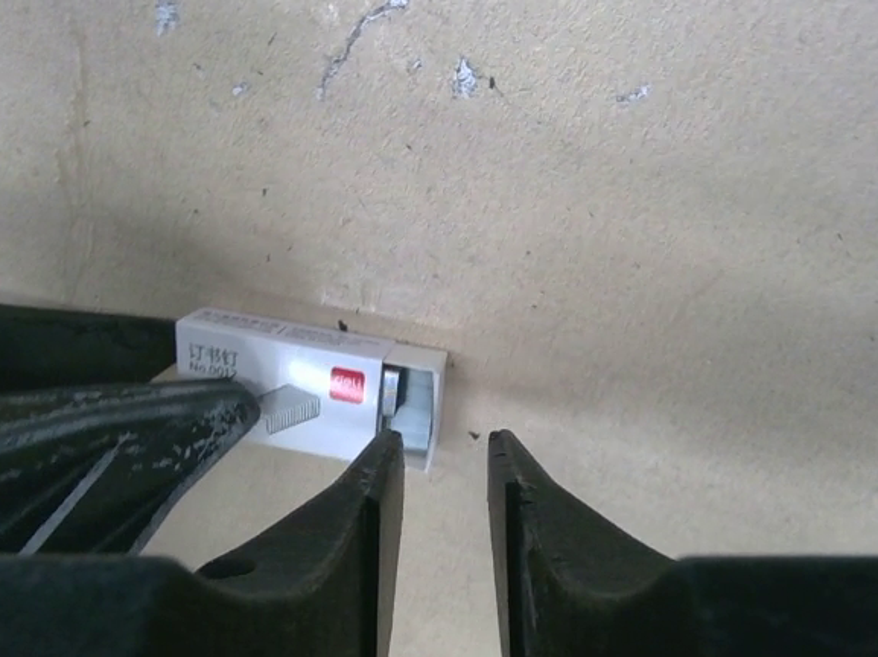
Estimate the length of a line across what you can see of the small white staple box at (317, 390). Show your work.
Real size ≈ 6.9 cm
Edge pixels: (177, 365), (441, 412)
Size in pixels = √((441 - 177)² + (412 - 365)²) = 268 px
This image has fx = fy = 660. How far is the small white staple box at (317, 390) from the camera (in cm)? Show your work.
Depth = focal length · real size / size in pixels = 660 · 6.9 / 268 = 17.0 cm
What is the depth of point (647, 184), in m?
0.147
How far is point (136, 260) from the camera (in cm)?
17.7
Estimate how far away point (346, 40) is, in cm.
14.6
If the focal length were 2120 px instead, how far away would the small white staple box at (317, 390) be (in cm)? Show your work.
Depth = focal length · real size / size in pixels = 2120 · 6.9 / 268 = 54.6 cm
